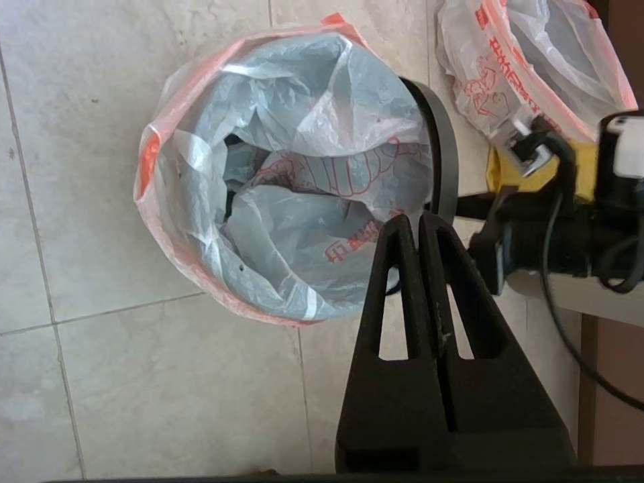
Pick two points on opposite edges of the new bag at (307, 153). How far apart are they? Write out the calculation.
Actual size ≈ 25.0 cm
Opposite edges: (180, 272), (394, 73)
Size in the image = √((394 − 180)² + (272 − 73)²) = 292 px
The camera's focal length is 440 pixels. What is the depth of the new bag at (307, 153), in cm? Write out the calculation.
Depth = focal length × actual size / size in the image = 440 × 25.0 / 292 = 37.7 cm
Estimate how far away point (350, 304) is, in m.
0.412
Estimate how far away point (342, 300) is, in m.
0.409
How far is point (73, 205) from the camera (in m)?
0.504
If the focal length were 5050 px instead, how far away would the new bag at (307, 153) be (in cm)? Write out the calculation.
Depth = focal length × actual size / size in the image = 5050 × 25.0 / 292 = 432.4 cm
